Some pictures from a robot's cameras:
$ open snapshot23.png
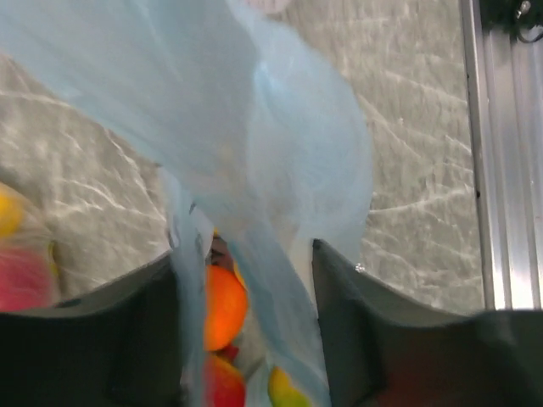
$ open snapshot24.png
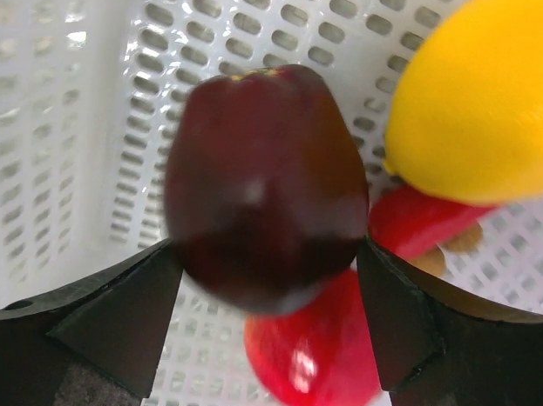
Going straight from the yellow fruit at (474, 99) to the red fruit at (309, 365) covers 0.12 m.
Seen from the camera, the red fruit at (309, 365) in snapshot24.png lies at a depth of 0.14 m.
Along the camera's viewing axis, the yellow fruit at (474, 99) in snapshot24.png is 0.10 m out.
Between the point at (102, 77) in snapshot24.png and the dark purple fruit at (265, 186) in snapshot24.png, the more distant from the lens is the point at (102, 77) in snapshot24.png.
